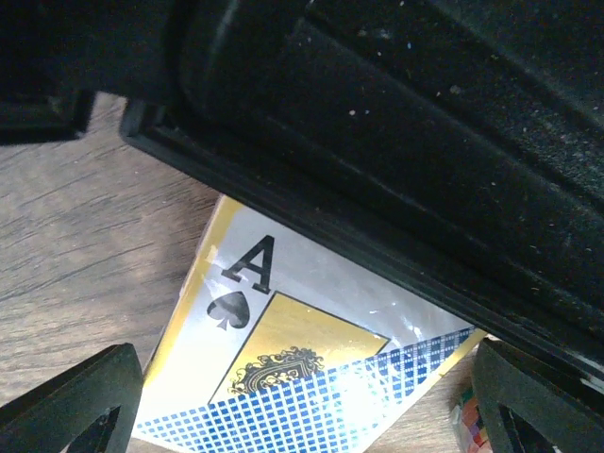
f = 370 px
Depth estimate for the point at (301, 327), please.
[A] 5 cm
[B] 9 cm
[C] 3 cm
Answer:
[B]
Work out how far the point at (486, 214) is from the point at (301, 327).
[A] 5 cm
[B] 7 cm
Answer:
[A]
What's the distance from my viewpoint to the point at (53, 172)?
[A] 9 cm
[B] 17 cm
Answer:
[A]
